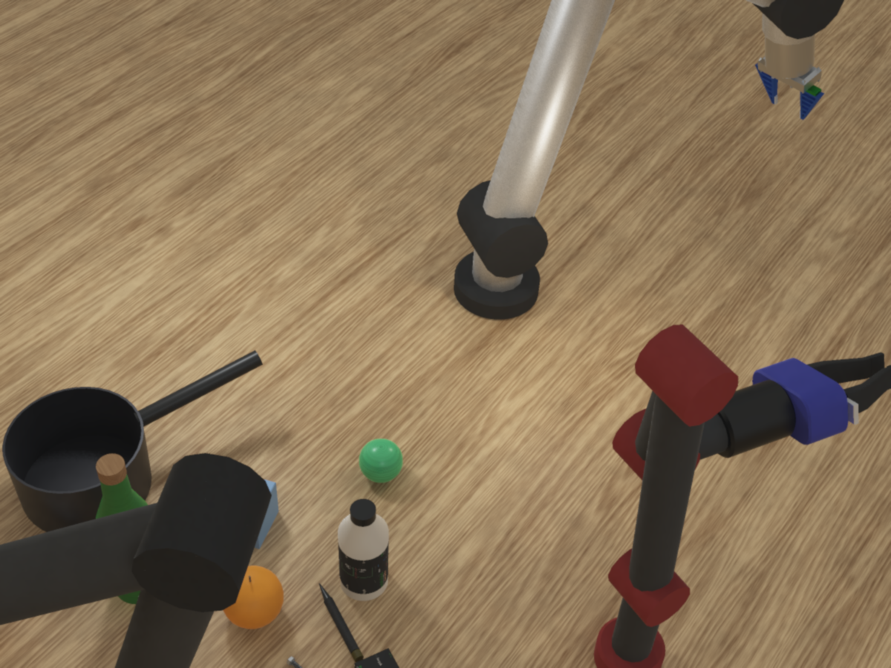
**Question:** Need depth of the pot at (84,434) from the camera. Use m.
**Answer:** 1.64 m

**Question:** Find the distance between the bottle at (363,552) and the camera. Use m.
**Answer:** 1.41 m

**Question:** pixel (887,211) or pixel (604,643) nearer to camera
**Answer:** Pixel (604,643)

